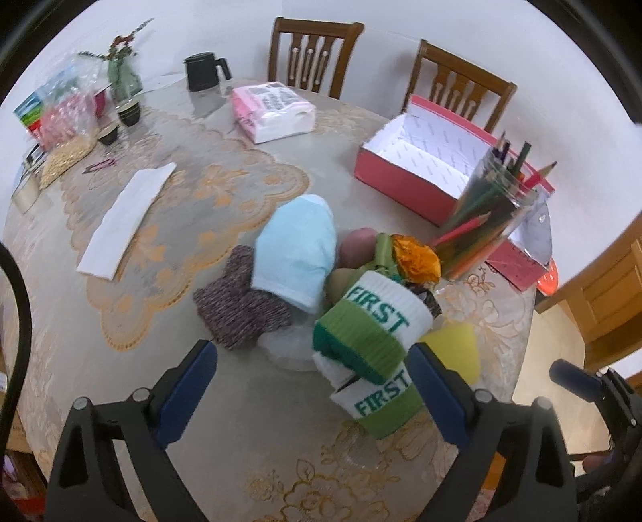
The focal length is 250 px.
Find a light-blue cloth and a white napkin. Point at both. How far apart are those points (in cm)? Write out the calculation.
Light-blue cloth: pixel (295, 249), depth ≈ 17.9 cm
White napkin: pixel (101, 259), depth ≈ 21.5 cm
Difference across the image ≈ 23.9 cm
Depth difference = 21.5 − 17.9 = 3.6 cm
Distance = √(difference across the image² + depth difference²) = √(23.9² + 3.6²) = 24.2 cm
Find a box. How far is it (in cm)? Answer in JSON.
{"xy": [420, 160], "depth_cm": 33.0}
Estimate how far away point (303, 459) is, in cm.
14.9
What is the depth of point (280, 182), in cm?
28.5
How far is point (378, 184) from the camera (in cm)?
27.9
